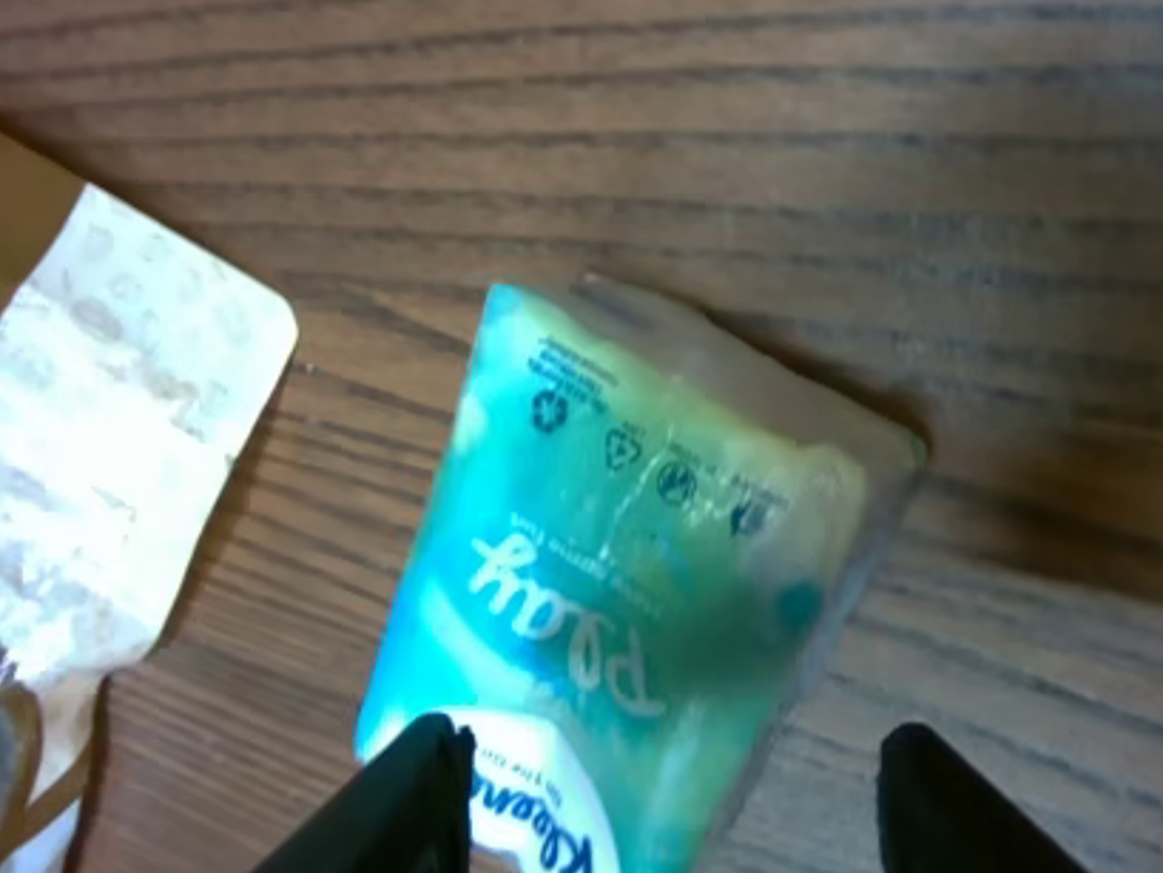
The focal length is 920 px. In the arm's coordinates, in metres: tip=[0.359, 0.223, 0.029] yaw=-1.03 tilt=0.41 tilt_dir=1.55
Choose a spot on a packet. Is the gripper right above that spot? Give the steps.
Packet: at (669, 487)
Where the gripper would land: (719, 729)
Gap right in the image: about -0.006 m
Gap up in the image: about 0.027 m
Image right, in the arm's axes = (cos(yaw), sin(yaw)) = (cos(-1.03), sin(-1.03)) = (0.515, -0.857)
Image up, in the arm's axes = (-sin(yaw), cos(yaw)) = (0.857, 0.515)
Move = gap right * image right + gap up * image up = -0.006 * (0.515, -0.857) + 0.027 * (0.857, 0.515) = (0.020, 0.019) m
New position = tip + move = (0.359, 0.223) + (0.020, 0.019) = (0.379, 0.242) m
Length of the move = sqrt(0.020^2 + 0.019^2) = 0.028 m
Lined up (within 0.02 m)? 0.028 >= 0.02, so no
